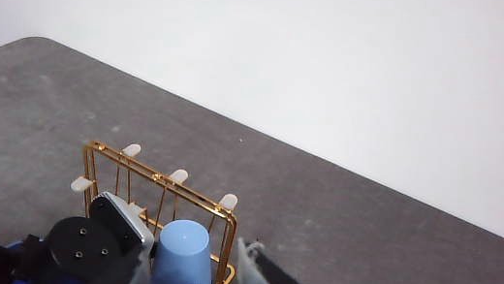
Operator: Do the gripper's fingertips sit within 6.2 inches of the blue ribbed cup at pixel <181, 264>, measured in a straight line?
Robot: Nope
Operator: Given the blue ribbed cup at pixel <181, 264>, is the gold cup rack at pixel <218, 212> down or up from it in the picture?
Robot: Up
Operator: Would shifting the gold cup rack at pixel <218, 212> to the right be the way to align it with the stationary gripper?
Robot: Nope
